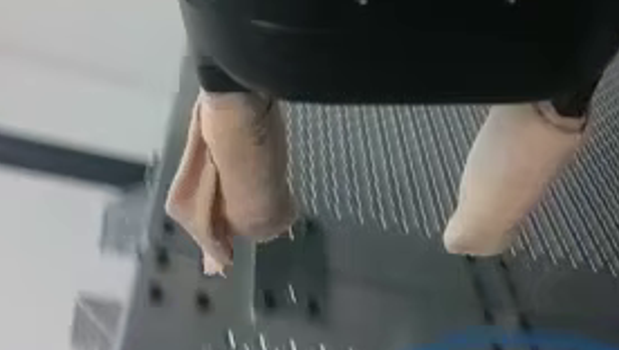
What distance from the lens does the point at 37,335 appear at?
1.11 m

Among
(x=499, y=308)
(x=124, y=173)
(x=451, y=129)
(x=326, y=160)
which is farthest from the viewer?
(x=451, y=129)

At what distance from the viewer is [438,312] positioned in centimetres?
50.1

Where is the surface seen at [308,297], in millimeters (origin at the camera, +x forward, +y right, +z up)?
(472, -1, -84)

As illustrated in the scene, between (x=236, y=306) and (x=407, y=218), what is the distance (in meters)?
0.19

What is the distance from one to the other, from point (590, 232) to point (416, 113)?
211 mm

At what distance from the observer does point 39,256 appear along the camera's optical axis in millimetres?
1229

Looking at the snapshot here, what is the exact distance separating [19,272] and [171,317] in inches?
34.24

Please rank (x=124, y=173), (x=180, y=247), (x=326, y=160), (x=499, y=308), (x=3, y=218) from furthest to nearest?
(x=3, y=218), (x=326, y=160), (x=124, y=173), (x=499, y=308), (x=180, y=247)

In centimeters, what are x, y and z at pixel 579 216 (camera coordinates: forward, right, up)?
(65.9, 26.5, -4.1)

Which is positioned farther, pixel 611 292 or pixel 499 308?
pixel 611 292

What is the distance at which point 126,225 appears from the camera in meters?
0.53

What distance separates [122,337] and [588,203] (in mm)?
484

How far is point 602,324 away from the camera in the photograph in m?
0.54

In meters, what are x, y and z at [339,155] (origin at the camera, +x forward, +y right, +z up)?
(0.617, 0.028, 0.017)

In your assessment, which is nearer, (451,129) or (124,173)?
(124,173)

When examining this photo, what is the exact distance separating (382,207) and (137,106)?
122.1cm

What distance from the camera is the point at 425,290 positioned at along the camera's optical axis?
51.5cm

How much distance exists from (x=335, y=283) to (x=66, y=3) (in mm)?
1352

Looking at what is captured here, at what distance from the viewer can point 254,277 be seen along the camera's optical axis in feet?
1.53

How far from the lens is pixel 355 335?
46.2 cm

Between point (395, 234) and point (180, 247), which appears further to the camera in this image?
point (395, 234)

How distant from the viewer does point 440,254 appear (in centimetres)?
55.2
